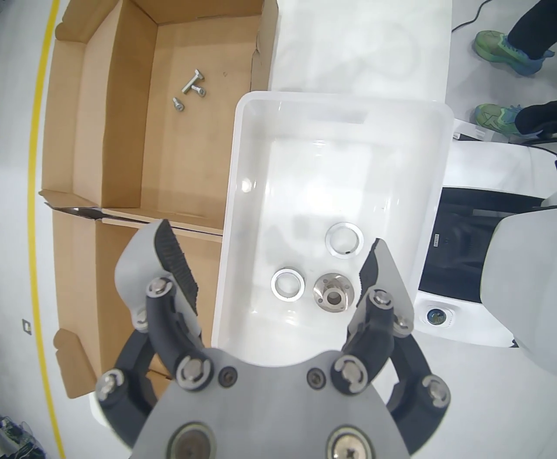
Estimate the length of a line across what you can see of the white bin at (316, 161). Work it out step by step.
True span: about 19.5 cm
Opposite edges: (225, 220), (428, 242)
Span in the image = sqrt((428 - 225)^2 + (242 - 220)^2) = 204 px
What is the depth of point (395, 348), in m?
0.077
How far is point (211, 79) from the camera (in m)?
0.305
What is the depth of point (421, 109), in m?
0.175
